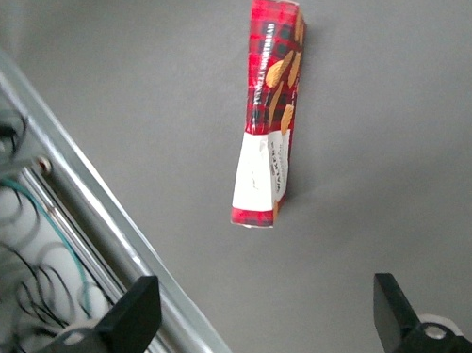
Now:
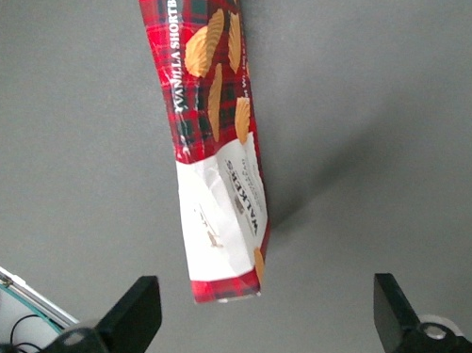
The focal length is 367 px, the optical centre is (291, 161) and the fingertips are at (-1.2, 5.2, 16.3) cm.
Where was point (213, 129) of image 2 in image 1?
[269, 119]
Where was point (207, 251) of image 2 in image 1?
[249, 189]
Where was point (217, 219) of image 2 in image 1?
[259, 172]
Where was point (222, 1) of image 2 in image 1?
[294, 45]
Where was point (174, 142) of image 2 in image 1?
[247, 121]
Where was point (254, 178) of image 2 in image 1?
[284, 159]
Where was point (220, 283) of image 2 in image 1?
[250, 213]
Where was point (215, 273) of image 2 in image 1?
[248, 205]
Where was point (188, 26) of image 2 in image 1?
[273, 58]
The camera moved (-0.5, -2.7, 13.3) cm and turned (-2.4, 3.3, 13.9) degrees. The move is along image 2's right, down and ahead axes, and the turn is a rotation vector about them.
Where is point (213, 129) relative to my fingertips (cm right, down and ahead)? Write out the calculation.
Match in image 1: (269, 119)
Lens distortion: small, but the parallax is too slight for a reliable depth
Depth ≈ 21.5 cm
Right of the camera = (x − centre x) × depth / focal length = (213 − 291) × 21.5 / 367 = -4.6 cm
Down from the camera = (y − centre y) × depth / focal length = (129 − 161) × 21.5 / 367 = -1.9 cm
Offset = (right, down, depth) − fingertips = (-4.6, -1.9, 21.5) − (-1.2, 5.2, 16.3) = (-3.4, -7.1, 5.2) cm
Between the fingers? no
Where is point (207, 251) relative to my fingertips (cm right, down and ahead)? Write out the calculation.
Match in image 1: (249, 189)
Lens distortion: small
Without the rotation = (249, 189) rotated by (2.4, -3.3, -13.9) degrees = (234, 186)
Parallax in y = 186 − 251 = -65 px
Pixels from centre = 186 − 161 = 25 px
Depth = (focal length × move down − pixels from centre × move ahead) / parallax = (367 × (-2.7) − 25 × 13.3) / (-65) = (-990.9 − 332.5) / (-65) = -1323.4 / (-65) = 20.4 cm
Right of the camera = (x − centre x) × depth / focal length = (207 − 291) × 20.4 / 367 = -4.7 cm
Down from the camera = (y − centre y) × depth / focal length = (251 − 161) × 20.4 / 367 = 5.0 cm
Offset = (right, down, depth) − fingertips = (-4.7, 5.0, 20.4) − (-1.2, 5.2, 16.3) = (-3.5, -0.2, 4.1) cm
Between the fingers? no
